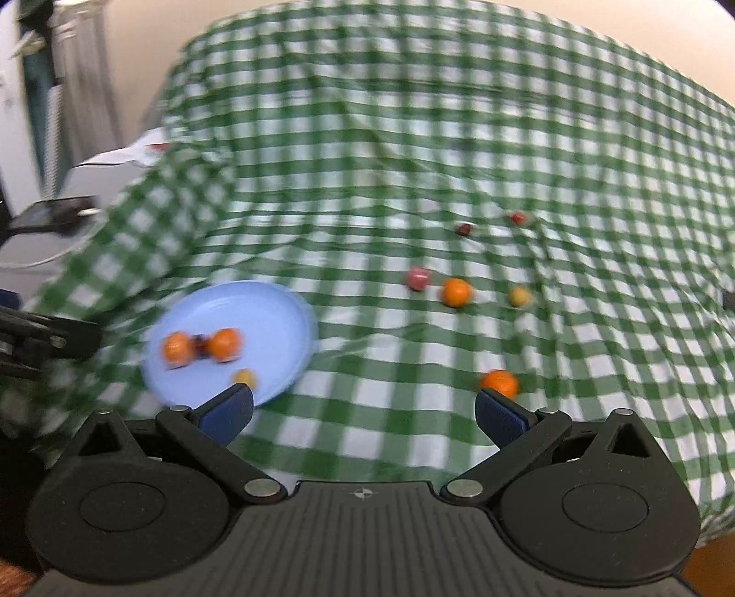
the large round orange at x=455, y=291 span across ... 0.038 m
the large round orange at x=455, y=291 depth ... 0.423 m
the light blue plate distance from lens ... 0.396 m
